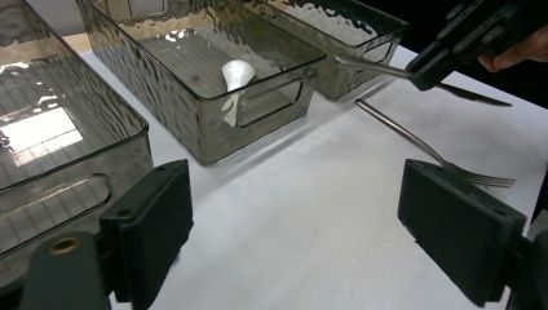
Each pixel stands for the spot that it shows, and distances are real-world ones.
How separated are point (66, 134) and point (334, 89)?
0.294 metres

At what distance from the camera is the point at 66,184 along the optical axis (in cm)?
15.5

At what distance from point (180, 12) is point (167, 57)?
0.090m

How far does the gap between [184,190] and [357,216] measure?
0.195 metres

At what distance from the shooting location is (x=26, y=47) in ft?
1.027

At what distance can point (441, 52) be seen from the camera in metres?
0.266

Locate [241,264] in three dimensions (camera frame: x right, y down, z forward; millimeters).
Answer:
(-24, 79, 204)

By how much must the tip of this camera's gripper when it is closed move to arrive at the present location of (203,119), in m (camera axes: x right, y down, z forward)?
(-0.064, -0.035, 0.104)

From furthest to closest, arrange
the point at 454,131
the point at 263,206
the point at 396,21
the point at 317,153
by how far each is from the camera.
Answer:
the point at 396,21, the point at 454,131, the point at 317,153, the point at 263,206

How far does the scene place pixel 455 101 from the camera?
0.421 m

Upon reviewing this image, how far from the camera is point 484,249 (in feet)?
0.209

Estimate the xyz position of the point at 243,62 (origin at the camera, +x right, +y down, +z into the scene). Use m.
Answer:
(-0.039, -0.118, 0.355)

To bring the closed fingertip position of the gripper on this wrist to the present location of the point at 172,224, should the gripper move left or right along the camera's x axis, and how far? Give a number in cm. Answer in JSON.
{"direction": "left", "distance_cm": 3.9}

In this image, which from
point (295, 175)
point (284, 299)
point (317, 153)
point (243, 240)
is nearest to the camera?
point (284, 299)

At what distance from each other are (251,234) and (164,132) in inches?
5.51

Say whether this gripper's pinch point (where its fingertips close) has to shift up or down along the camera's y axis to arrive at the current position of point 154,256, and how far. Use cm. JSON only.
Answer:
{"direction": "down", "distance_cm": 1.8}

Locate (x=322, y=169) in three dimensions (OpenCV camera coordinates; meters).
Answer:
(0.049, 0.015, 0.282)

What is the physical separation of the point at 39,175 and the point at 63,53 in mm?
156

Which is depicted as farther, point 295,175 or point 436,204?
point 295,175

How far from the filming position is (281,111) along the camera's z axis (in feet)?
0.950

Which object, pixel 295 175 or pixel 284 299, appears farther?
pixel 295 175

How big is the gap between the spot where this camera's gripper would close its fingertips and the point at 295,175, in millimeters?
158

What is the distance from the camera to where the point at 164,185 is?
7.7 centimetres

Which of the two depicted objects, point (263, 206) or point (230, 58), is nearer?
point (263, 206)

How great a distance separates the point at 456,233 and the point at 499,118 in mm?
447

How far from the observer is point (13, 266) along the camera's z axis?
16.5cm

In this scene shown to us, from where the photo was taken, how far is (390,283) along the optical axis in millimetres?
211
